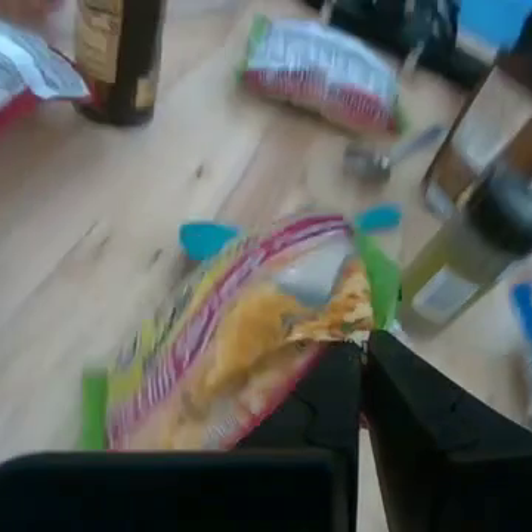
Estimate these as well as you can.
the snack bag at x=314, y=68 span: 5.1 in
